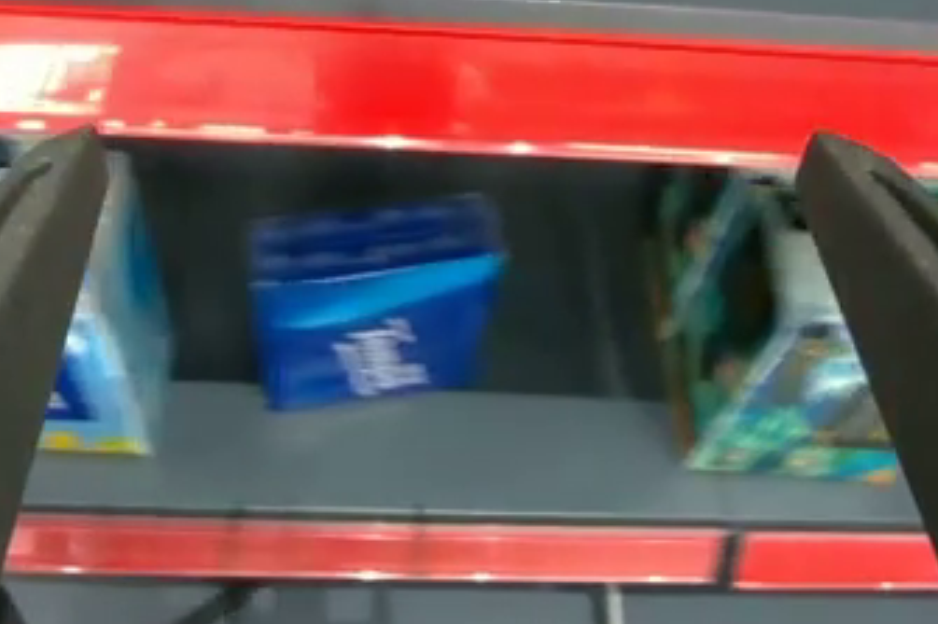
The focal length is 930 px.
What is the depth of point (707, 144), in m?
0.287
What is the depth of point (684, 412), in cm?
63.5
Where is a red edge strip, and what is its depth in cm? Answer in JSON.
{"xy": [793, 563], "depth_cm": 62.2}
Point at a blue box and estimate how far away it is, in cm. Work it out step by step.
Position in the image: (371, 278)
Edge pixels: (255, 317), (494, 288)
Apparent span = sqrt((494 - 255)**2 + (317 - 288)**2) = 241 px
Real span ~ 14.6 cm
Distance from the camera = focal length * real span / apparent span = 930 * 14.6 / 241 = 56.3 cm
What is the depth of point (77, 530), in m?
0.590
